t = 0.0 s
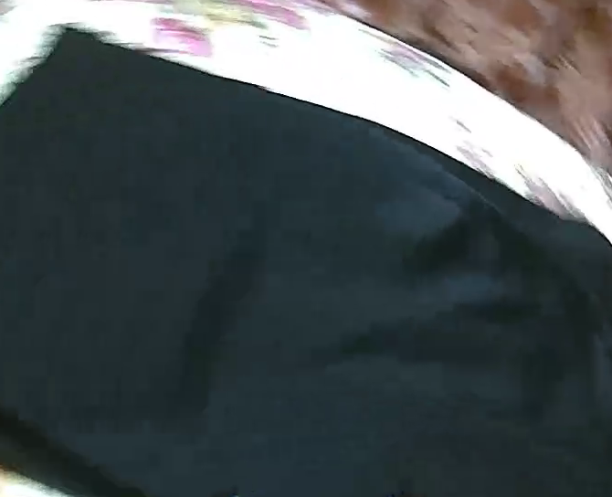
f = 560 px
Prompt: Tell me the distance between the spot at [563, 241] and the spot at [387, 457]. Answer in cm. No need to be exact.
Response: 18

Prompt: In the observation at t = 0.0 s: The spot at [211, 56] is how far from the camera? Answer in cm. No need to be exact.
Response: 34

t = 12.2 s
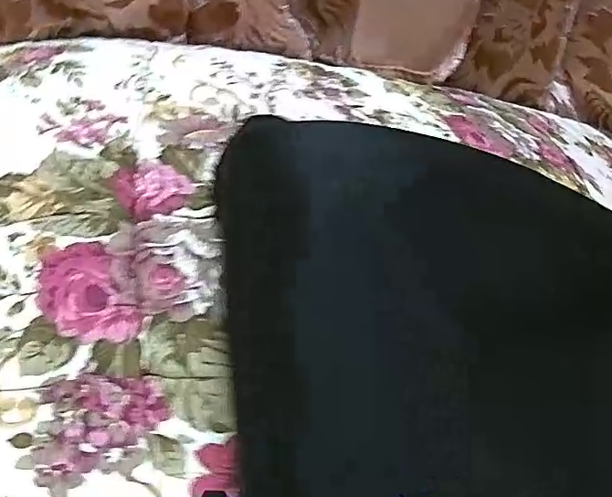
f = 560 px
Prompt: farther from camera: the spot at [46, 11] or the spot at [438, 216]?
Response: spot at [46, 11]

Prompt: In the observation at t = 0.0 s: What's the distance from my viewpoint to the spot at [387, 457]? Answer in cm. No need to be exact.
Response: 17

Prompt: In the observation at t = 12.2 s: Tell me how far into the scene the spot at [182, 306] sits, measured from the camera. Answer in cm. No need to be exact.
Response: 24

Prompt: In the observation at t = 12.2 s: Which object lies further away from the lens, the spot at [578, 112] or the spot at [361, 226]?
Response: spot at [578, 112]

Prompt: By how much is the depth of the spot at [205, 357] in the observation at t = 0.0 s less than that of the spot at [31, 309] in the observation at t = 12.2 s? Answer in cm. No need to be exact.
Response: 5

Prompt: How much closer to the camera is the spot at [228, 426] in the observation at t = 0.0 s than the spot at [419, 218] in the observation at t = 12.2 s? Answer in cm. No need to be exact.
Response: 8

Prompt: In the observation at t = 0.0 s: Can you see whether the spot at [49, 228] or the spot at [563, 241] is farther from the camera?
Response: spot at [563, 241]

